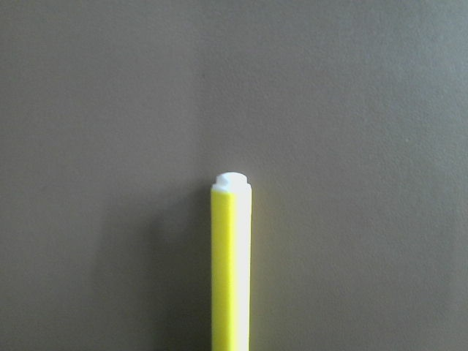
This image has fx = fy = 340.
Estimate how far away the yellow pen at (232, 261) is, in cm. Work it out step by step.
Real size ≈ 1.5 cm
Edges: (211, 261), (249, 261)
Size in pixels = 249 - 211 = 38 px
Distance from the camera = focal length × real size / size in pixels = 340 × 1.5 / 38 = 13.4 cm
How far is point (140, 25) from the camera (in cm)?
13.5
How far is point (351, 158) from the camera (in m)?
0.14
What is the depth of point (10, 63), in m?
0.14
